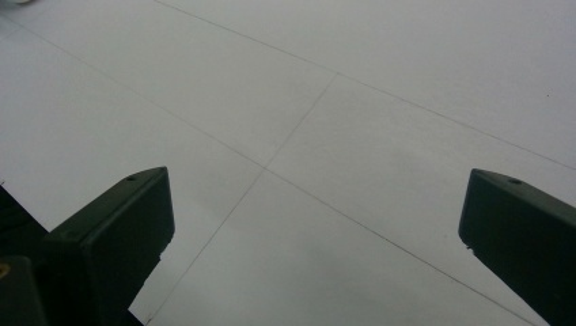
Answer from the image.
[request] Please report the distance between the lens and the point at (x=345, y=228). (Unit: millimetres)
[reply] 170
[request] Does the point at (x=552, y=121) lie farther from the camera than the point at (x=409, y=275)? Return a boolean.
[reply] True
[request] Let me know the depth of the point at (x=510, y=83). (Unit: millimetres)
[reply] 202
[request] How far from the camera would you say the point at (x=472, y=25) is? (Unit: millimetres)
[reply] 231
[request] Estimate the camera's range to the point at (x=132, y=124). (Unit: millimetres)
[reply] 224
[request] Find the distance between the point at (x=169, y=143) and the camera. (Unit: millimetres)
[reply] 212
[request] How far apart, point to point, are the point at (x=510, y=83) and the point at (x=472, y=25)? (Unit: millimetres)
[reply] 61
